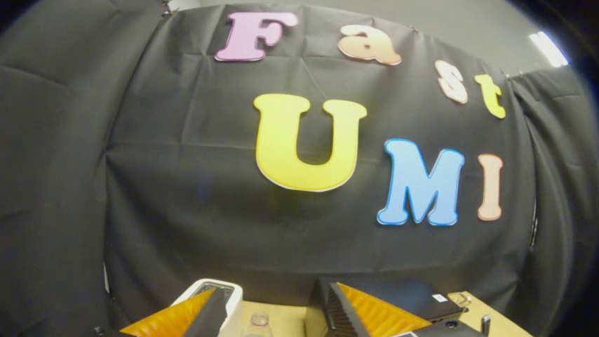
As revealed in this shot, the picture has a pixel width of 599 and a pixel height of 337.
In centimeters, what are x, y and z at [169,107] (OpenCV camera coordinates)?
(-42.9, -24.8, 64.6)

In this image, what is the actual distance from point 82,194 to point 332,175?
77.3 centimetres

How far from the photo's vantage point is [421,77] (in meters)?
0.743

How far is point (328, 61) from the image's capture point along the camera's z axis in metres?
0.729

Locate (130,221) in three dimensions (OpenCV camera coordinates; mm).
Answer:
(-579, 194, 591)

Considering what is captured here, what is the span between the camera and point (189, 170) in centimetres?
63.7

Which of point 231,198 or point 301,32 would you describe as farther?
point 301,32

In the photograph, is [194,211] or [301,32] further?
[301,32]

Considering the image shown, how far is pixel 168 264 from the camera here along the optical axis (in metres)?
0.628

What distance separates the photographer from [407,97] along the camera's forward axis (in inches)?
28.81

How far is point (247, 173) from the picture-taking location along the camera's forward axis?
0.655 m

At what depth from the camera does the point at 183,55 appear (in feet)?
2.211

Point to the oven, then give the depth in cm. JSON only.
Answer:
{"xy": [416, 298], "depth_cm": 42.5}

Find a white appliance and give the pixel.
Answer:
(231, 326)

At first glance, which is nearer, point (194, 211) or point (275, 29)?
point (194, 211)

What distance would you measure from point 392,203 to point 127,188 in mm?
896

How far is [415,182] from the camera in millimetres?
706

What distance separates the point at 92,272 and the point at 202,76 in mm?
854

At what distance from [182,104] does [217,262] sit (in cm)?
61.5
